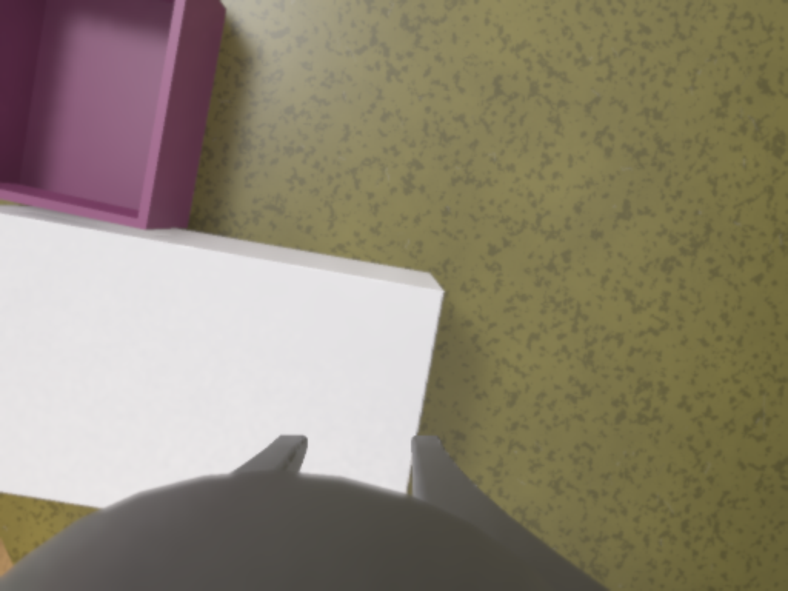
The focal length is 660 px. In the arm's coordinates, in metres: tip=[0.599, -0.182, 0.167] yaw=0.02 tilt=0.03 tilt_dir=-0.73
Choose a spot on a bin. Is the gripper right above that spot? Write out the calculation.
Bin: pixel (106, 105)
Where the gripper would land: (370, 350)
Offset right in the picture: about -0.134 m
Offset up in the picture: about 0.110 m
Picture right, in the arm's axes = (cos(yaw), sin(yaw)) = (cos(0.02), sin(0.02)) = (1.000, 0.020)
Picture up, in the arm's axes = (-sin(yaw), cos(yaw)) = (-0.020, 1.000)
Move = offset right * picture right + offset up * picture up = -0.134 * (1.000, 0.020) + 0.110 * (-0.020, 1.000) = (-0.136, 0.107) m
Goal = tip + move = (0.599, -0.182) + (-0.136, 0.107) = (0.463, -0.075) m
Distance to move = sqrt((-0.136)^2 + 0.107^2) = 0.173 m
Lined up (within 0.02 m)? 0.173 >= 0.02, so no
